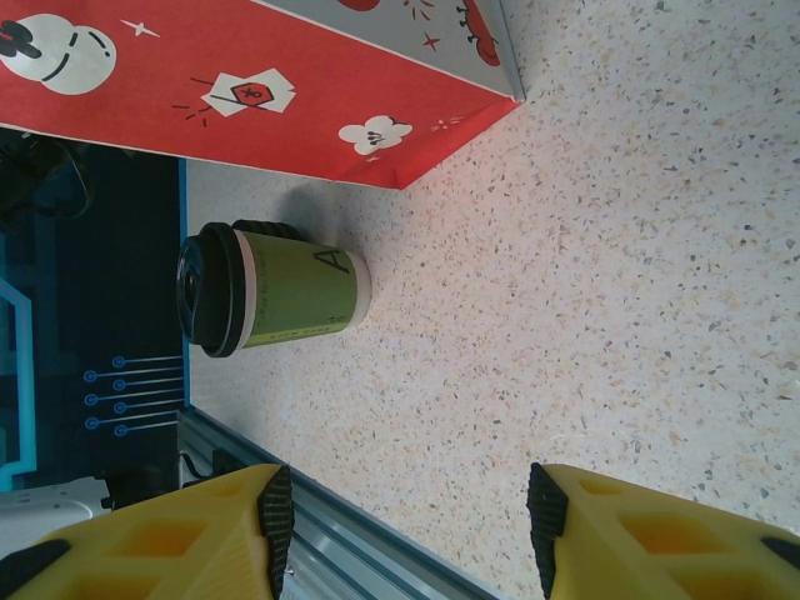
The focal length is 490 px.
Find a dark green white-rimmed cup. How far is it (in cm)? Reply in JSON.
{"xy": [251, 288], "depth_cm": 29.8}
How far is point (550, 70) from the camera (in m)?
0.243
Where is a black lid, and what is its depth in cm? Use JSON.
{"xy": [209, 284], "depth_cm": 29.0}
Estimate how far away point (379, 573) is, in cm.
36.8
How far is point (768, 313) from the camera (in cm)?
17.4
